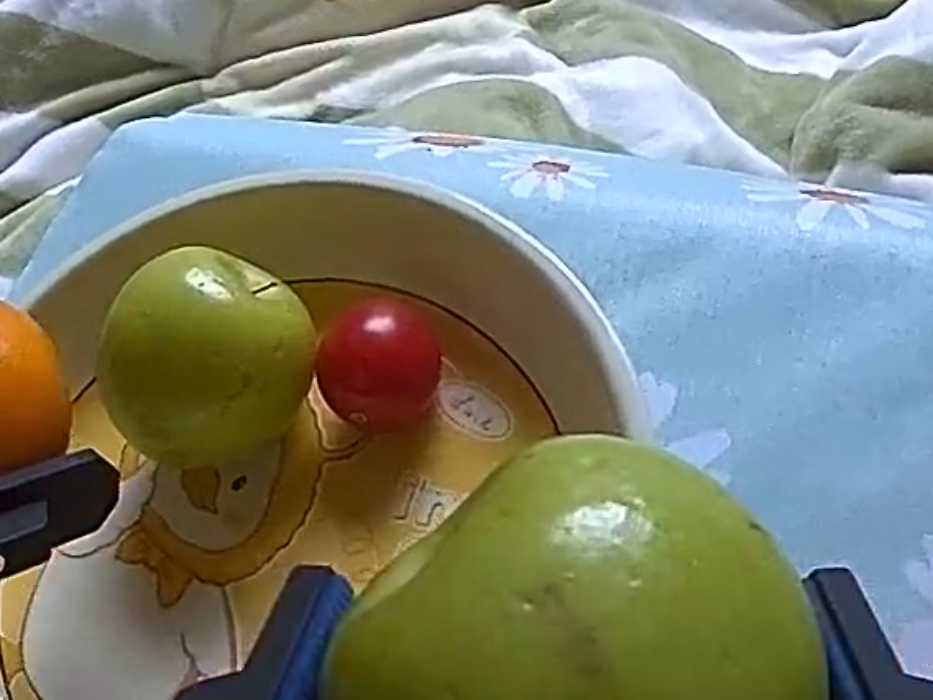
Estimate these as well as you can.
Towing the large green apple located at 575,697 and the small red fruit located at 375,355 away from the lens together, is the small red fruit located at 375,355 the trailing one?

no

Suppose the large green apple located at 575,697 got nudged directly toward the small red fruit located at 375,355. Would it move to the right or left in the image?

left

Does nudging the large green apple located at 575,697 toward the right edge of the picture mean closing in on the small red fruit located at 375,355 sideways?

no

